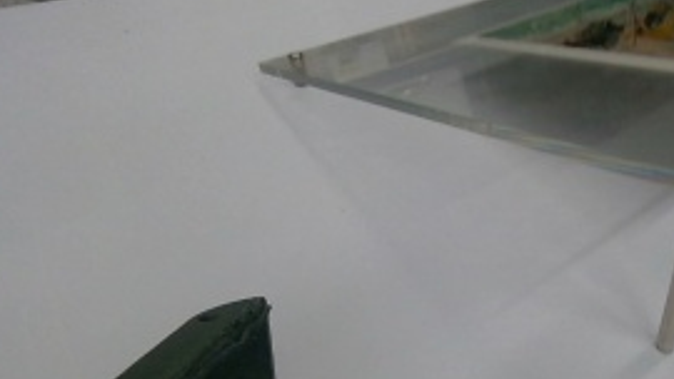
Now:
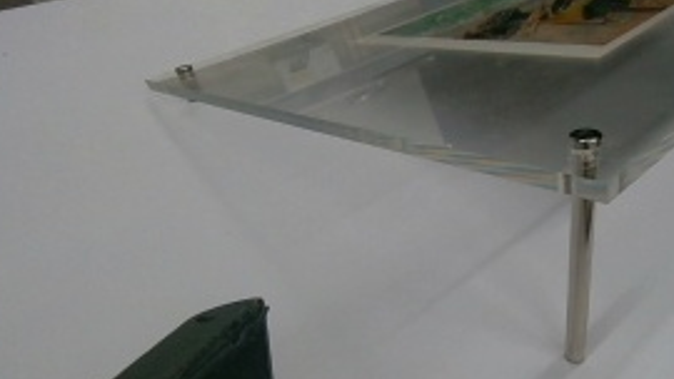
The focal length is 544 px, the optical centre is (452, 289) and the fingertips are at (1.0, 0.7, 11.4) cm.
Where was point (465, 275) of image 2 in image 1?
[563, 265]
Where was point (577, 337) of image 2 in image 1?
[671, 329]
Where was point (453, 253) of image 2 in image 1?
[551, 243]
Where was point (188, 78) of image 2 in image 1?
[298, 64]
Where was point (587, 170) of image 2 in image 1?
out of view
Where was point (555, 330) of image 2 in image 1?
[647, 321]
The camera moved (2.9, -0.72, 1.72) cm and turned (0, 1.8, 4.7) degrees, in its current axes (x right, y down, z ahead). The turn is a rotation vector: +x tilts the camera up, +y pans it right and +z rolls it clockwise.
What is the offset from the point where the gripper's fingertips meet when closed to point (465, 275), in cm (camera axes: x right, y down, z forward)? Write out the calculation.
Match in image 1: (563, 265)
Lens distortion: small
With the camera's turn undone = (563, 265) rotated by (0, -1.8, -4.7) degrees = (543, 257)
Parallax in x = 543 − 465 = 78 px
Pixels from centre = 543 − 452 = 91 px
Depth = (focal length × move right − pixels from centre × move ahead) / parallax = (544 × 2.9 − 91 × 1.72) / 78 = (1577.6 − 156.52) / 78 = 1421.08 / 78 = 18.2 cm
Right of the camera = (x − centre x) × depth / focal length = (465 − 452) × 18.2 / 544 = 0.4 cm
Down from the camera = (y − centre y) × depth / focal length = (275 − 289) × 18.2 / 544 = -0.5 cm
From the fingertips = (right, down, depth) − fingertips = (0.4, -0.5, 18.2) − (1.0, 0.7, 11.4) = (-0.6, -1.2, 6.8) cm
Between the fingers? no
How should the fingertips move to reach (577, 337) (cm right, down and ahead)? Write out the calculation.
Match in image 1: (671, 329)
Lens distortion: small
With the camera's turn undone = (671, 329) rotated by (0, -1.8, -4.7) degrees = (654, 311)
Parallax in x = 654 − 577 = 77 px
Pixels from centre = 654 − 452 = 202 px
Depth = (focal length × move right − pixels from centre × move ahead) / parallax = (544 × 2.9 − 202 × 1.72) / 77 = (1577.6 − 347.44) / 77 = 1230.16 / 77 = 16.0 cm
Right of the camera = (x − centre x) × depth / focal length = (577 − 452) × 16.0 / 544 = 3.7 cm
Down from the camera = (y − centre y) × depth / focal length = (337 − 289) × 16.0 / 544 = 1.4 cm
From the fingertips = (right, down, depth) − fingertips = (3.7, 1.4, 16.0) − (1.0, 0.7, 11.4) = (2.7, 0.7, 4.6) cm
Between the fingers? no
